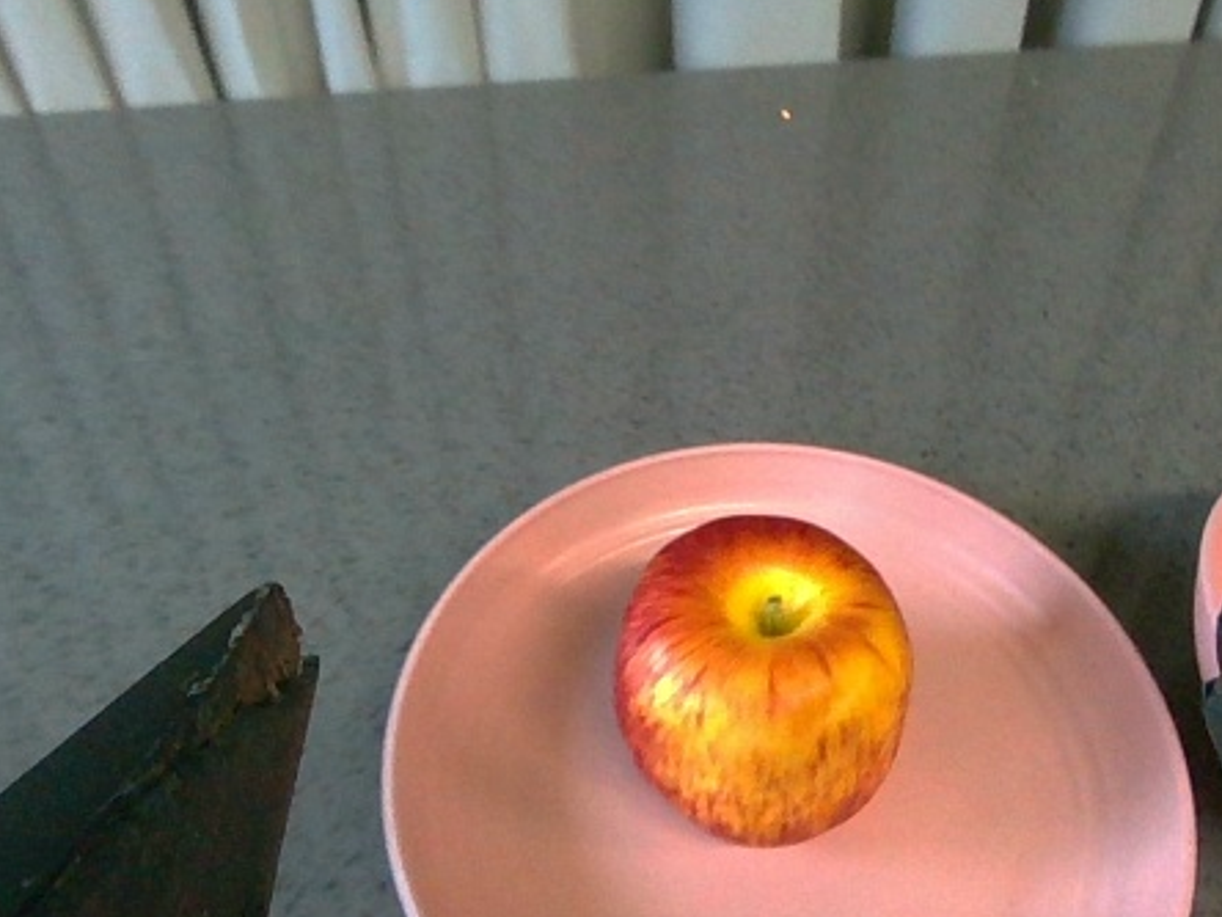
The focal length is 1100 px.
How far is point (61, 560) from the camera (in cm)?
35.3
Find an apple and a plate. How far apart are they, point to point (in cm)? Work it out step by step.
Apple: pixel (763, 656), depth ≈ 23.9 cm
Plate: pixel (1014, 874), depth ≈ 26.3 cm
Offset in the image plane ≈ 8.7 cm
Depth offset = 26.3 - 23.9 = 2.4 cm
Distance = sqrt(offset in the image plane^2 + depth offset^2) = sqrt(8.7^2 + 2.4^2) = 9.0 cm
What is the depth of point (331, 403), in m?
0.41
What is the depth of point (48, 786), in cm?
7.2
